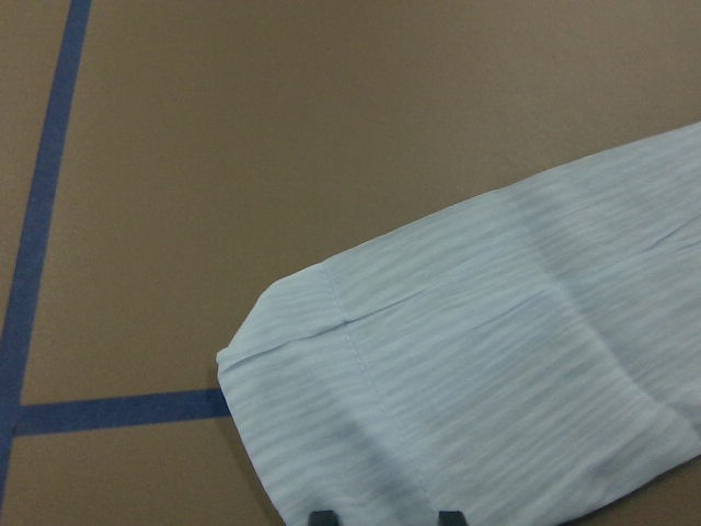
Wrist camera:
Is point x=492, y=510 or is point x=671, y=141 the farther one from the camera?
point x=671, y=141

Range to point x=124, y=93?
~23.3 cm

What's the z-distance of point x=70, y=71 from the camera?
~23.6 cm

